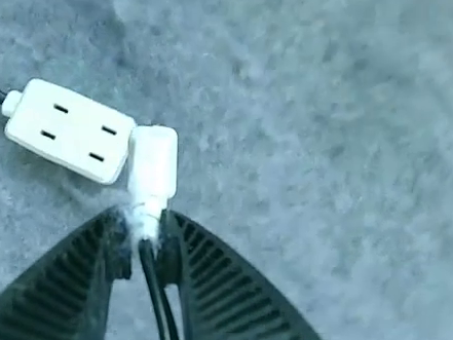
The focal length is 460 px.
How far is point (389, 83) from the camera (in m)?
0.21
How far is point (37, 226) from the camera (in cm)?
20.6
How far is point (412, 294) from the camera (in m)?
0.20
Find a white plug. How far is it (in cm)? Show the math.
Pixel: (153, 145)
Edge pixels: (149, 238), (154, 126)
Size in pixels = √((154 − 149)² + (238 − 126)²) = 112 px
True size ≈ 3.1 cm
Depth = focal length × true size ÷ size in pixels = 460 × 3.1 ÷ 112 = 12.7 cm
